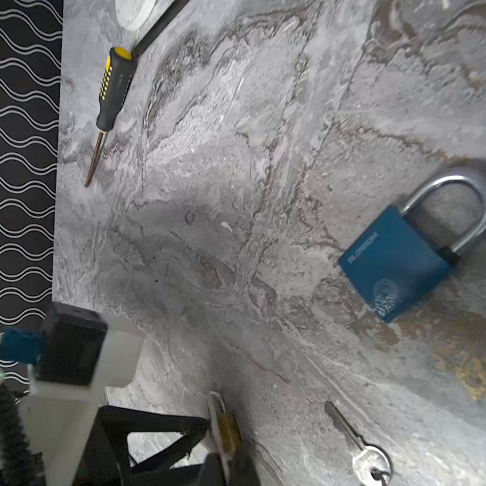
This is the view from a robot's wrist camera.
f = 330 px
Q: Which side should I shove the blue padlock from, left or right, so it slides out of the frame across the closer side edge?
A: Left
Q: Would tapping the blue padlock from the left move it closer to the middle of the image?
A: No
